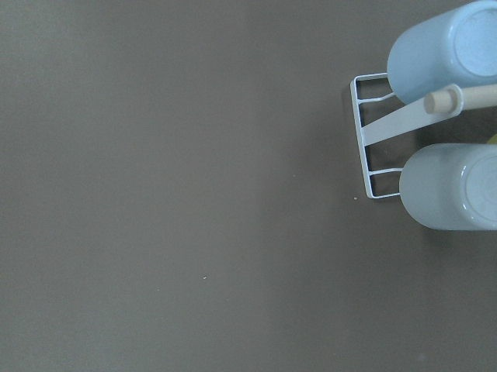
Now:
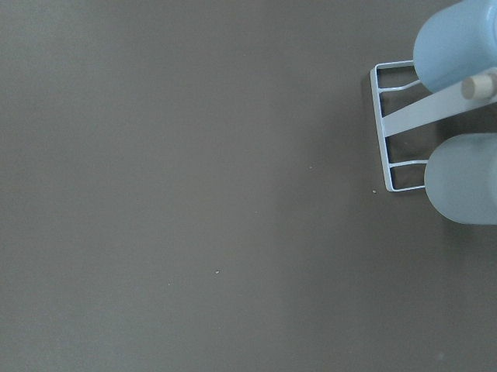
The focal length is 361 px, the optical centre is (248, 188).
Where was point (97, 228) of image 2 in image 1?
[88, 236]
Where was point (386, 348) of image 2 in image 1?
[369, 350]
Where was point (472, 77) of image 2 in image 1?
[433, 93]
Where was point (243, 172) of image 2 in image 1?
[229, 180]
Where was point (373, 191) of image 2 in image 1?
[355, 198]
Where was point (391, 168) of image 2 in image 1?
[371, 176]
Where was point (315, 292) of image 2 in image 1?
[300, 296]
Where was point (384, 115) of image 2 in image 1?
[363, 125]
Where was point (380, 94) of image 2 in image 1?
[360, 104]
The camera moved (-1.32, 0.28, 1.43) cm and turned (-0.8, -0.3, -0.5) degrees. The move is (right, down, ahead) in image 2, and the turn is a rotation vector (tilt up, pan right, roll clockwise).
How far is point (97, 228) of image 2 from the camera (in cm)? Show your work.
Match in image 1: (88, 236)
Lens distortion: small
With the camera's turn undone = (88, 236) rotated by (0.8, 0.3, 0.5) degrees = (90, 229)
Disparity in x = 90 - 97 = -7 px, too small to triangulate
Depth by eye ~ 37.0 cm
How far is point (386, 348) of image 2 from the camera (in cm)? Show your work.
Match in image 1: (369, 350)
Lens distortion: small
With the camera's turn undone = (369, 350) rotated by (0.8, 0.3, 0.5) degrees = (369, 345)
Disparity in x = 369 - 386 = -17 px
Pixels from centre = 369 - 248 = 121 px
Depth = (focal length * move right - pixels from centre * move ahead) / disparity = (361 * (-1.32) - 121 * 1.43) / (-17) = (-476.52 - 173.03) / (-17) = -649.55 / (-17) = 38.2 cm
